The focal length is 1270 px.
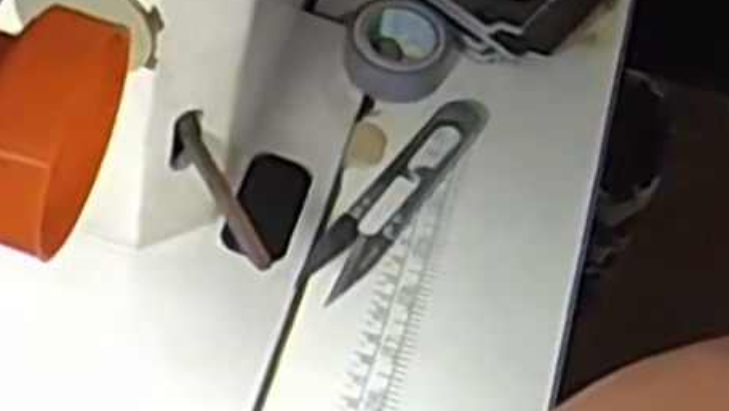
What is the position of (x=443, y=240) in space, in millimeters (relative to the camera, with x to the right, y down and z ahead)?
(34, 15, 543)

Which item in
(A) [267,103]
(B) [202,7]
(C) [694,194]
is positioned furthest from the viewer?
(C) [694,194]

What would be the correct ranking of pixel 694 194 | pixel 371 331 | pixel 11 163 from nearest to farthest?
1. pixel 11 163
2. pixel 371 331
3. pixel 694 194

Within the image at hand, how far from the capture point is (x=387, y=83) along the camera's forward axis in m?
0.575

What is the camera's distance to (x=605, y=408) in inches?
15.96

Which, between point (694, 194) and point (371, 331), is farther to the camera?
point (694, 194)

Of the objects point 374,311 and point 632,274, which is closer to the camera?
point 374,311

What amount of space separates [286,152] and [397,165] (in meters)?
0.049

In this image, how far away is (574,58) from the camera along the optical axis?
0.600 meters

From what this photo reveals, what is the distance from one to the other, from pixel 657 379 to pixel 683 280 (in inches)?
14.92

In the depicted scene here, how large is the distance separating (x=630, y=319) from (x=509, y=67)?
264 millimetres

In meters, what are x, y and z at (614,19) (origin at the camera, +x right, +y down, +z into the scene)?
(0.121, -0.089, 0.609)

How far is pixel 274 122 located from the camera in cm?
56.5

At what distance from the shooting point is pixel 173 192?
511 mm

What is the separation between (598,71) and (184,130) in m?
0.227

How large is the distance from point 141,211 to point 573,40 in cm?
22.3

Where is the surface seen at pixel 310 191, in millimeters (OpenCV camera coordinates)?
(-23, -6, 553)

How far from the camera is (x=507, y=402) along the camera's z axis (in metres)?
0.501

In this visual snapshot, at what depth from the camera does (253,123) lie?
0.562 metres

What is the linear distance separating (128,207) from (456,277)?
0.139 metres

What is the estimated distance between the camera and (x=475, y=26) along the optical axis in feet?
1.928

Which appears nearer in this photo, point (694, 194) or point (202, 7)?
point (202, 7)

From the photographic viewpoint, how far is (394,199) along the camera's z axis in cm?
55.0
